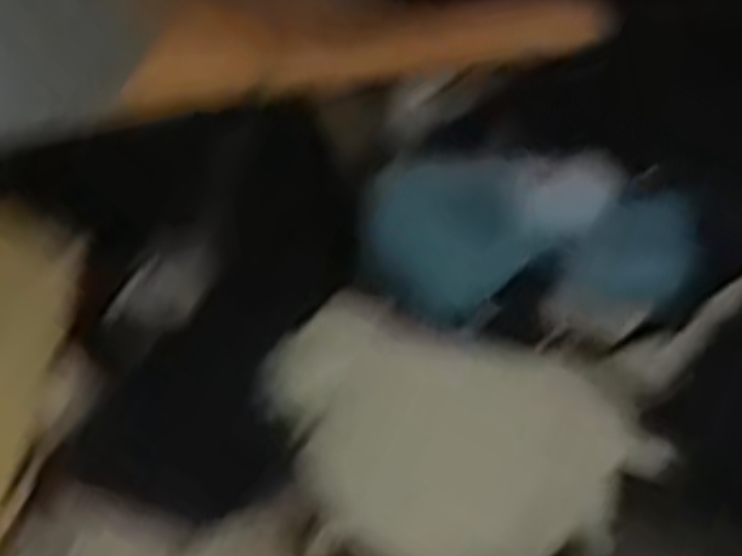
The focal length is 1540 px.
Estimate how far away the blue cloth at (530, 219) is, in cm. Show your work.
Opposite edges: (362, 223), (705, 252)
Physical span ≈ 17.5 cm
Span in the image = √((705 − 362)² + (252 − 223)²) = 344 px
Distance = focal length × physical span ÷ span in the image = 1540 × 17.5 ÷ 344 = 78.3 cm
